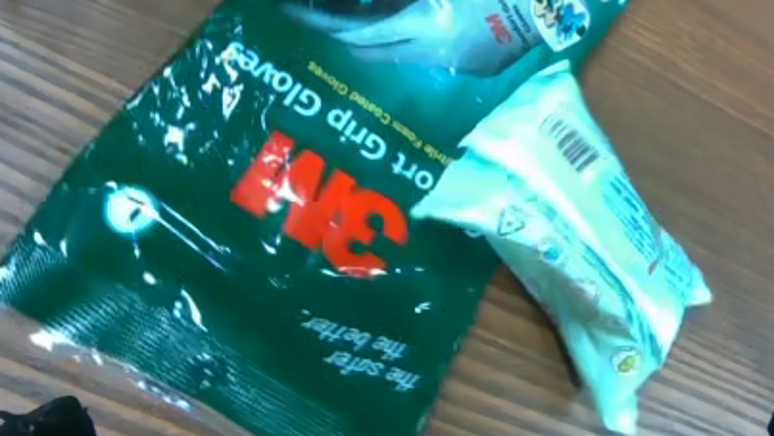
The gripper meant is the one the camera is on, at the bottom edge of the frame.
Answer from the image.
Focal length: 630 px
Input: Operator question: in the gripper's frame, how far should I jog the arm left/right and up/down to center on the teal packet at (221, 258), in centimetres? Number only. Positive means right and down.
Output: (-7.2, 3.1)
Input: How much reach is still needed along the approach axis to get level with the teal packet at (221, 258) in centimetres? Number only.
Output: 10.4
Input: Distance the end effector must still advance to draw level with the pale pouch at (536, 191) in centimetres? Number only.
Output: 12.4
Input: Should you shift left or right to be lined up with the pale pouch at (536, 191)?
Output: right
